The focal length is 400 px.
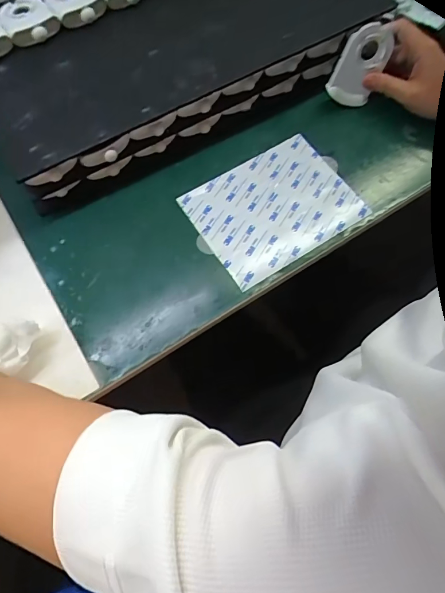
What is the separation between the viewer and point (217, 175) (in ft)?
1.52

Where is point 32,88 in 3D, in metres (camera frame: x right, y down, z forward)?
(-0.210, -0.230, 0.438)

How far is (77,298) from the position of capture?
41.2 cm

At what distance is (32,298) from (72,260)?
0.06 m

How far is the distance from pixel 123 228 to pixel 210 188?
111 millimetres

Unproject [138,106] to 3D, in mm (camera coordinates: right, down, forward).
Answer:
(-103, -232, 483)

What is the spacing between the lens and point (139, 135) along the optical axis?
0.44 m

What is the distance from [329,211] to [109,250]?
24.8cm

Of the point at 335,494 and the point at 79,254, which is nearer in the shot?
the point at 335,494

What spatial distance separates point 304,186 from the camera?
17.99 inches

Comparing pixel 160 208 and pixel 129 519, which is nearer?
pixel 129 519

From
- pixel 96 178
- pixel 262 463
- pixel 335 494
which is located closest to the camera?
pixel 335 494

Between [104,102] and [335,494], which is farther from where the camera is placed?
[104,102]

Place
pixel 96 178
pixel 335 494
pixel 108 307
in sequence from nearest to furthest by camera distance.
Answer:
pixel 335 494, pixel 108 307, pixel 96 178

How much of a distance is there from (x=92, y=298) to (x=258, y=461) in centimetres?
30.2

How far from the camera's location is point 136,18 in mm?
503

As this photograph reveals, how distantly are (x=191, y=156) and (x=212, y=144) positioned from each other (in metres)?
0.03

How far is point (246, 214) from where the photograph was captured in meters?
0.45

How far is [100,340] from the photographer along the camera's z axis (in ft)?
1.29

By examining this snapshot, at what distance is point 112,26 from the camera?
0.50 metres

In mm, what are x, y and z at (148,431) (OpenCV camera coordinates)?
(-32, 59, 171)

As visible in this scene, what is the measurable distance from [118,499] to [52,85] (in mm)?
462

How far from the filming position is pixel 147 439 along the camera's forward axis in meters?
0.17
